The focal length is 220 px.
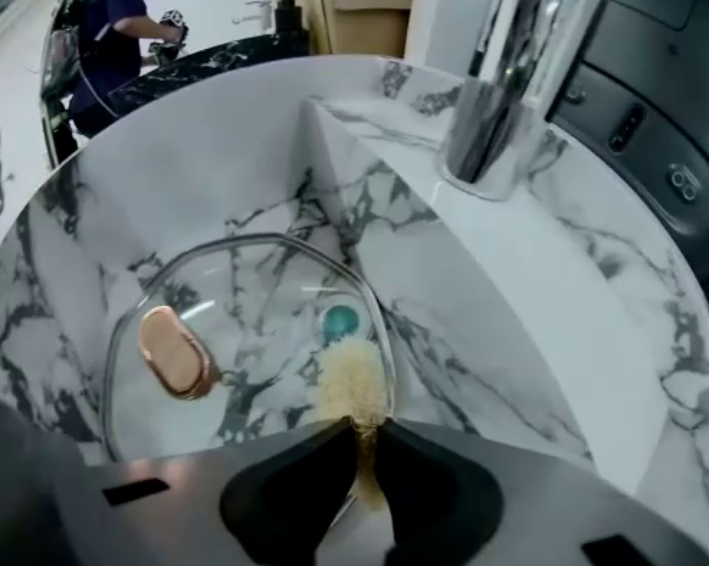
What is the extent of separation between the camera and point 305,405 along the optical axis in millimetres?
157

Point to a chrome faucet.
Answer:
(518, 55)

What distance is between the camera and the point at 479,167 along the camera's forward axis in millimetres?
93

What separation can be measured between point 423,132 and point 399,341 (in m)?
0.171

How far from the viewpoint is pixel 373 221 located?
0.515ft

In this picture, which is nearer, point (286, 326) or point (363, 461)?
point (363, 461)

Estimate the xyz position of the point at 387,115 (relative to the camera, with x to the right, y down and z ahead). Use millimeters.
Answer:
(26, -143, 162)

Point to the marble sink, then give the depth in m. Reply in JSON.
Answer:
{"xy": [550, 326], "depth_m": 0.062}

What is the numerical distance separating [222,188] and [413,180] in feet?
0.806

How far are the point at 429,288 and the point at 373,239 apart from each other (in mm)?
68

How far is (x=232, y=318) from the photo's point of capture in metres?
0.199

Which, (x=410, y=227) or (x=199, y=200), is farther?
(x=199, y=200)

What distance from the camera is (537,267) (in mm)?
77

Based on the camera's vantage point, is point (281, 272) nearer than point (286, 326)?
No

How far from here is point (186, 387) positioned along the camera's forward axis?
0.320 feet

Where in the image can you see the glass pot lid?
(246,299)

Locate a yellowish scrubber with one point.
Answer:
(350,379)

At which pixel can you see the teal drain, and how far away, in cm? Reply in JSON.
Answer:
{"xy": [341, 321], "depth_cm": 20.2}

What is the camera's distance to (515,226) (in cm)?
9.1

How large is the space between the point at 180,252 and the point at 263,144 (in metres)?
0.171

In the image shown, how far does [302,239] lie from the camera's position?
25.9cm

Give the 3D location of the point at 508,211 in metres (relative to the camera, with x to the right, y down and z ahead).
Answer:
(0.078, -0.039, 0.096)
